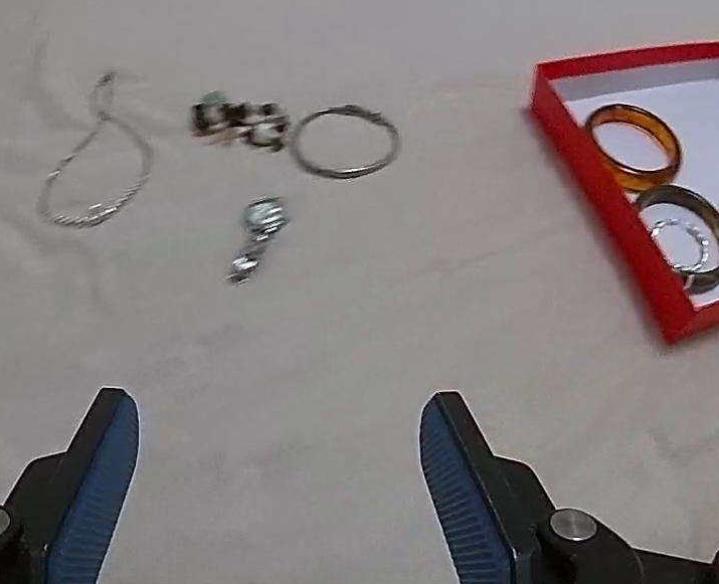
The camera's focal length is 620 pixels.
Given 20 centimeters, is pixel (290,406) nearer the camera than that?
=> no
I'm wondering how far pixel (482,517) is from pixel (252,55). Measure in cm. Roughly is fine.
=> approximately 44 centimeters
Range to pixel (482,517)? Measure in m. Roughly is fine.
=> approximately 0.09 meters
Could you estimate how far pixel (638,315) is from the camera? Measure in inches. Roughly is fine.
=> approximately 13 inches
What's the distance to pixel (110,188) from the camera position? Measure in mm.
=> approximately 376 millimeters
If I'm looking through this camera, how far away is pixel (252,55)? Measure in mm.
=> approximately 458 millimeters
